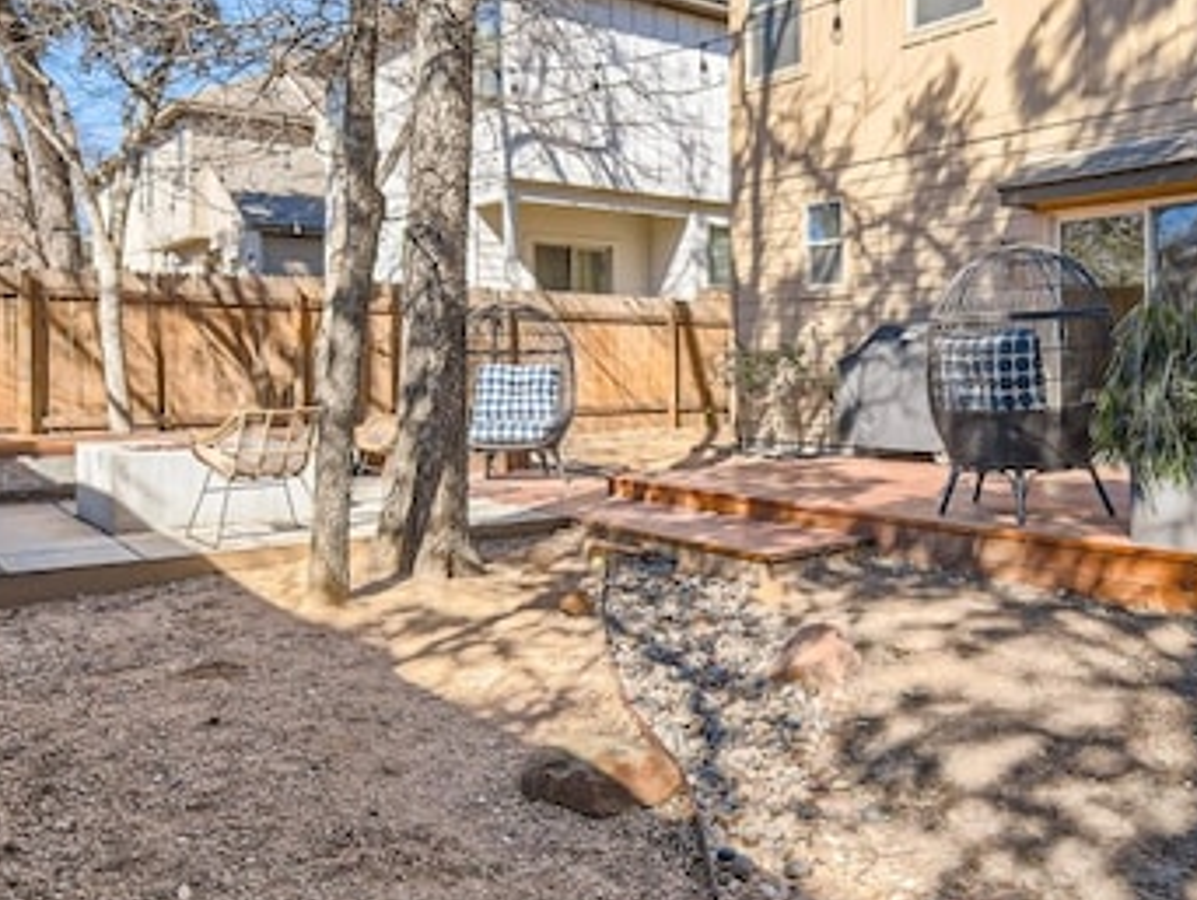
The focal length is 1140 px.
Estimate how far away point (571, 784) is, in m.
3.201
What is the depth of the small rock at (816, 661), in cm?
413.7
